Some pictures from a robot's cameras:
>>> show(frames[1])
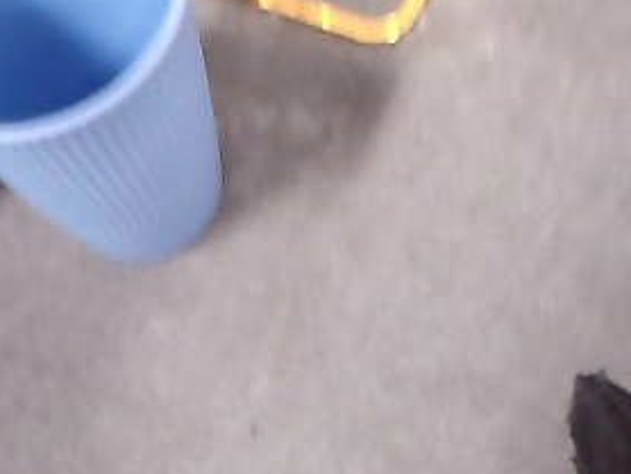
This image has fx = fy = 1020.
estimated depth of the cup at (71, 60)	32.7 centimetres
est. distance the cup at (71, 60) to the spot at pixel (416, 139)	11.9 centimetres
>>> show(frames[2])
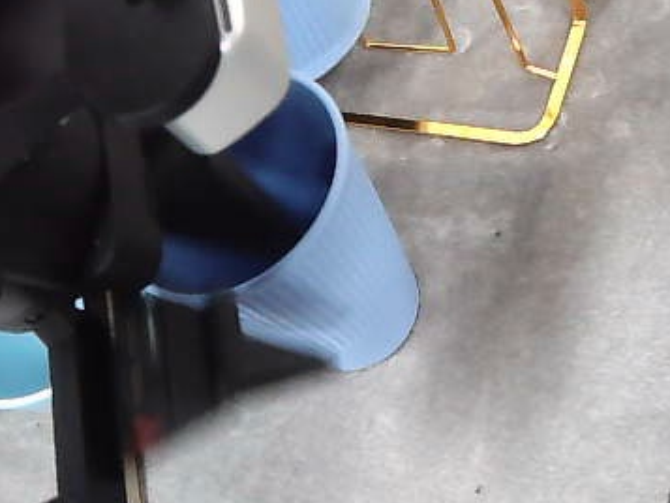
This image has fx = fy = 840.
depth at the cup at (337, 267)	26.4 centimetres
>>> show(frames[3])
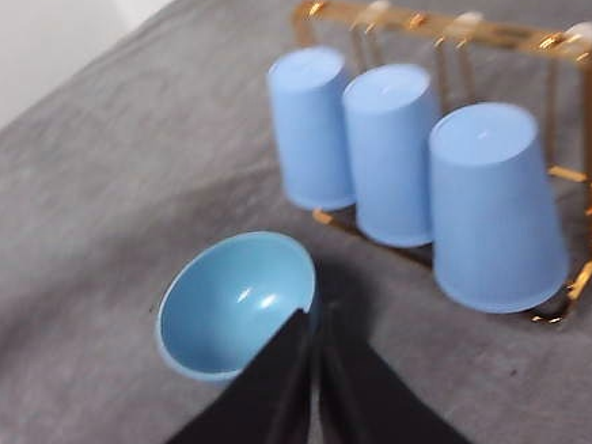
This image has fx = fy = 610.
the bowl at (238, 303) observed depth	49.1 centimetres
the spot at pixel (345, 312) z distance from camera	47.1 centimetres
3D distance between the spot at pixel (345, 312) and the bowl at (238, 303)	8.6 centimetres
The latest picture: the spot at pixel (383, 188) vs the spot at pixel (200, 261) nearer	the spot at pixel (383, 188)
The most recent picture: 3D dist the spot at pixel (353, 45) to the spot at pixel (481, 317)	40.4 centimetres
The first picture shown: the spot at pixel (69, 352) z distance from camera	33.4 centimetres
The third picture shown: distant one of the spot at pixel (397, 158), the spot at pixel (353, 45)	the spot at pixel (353, 45)
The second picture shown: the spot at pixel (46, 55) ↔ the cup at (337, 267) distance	12.1 centimetres
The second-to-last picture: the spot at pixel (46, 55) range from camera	16.4 centimetres
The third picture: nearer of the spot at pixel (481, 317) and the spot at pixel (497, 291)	the spot at pixel (497, 291)
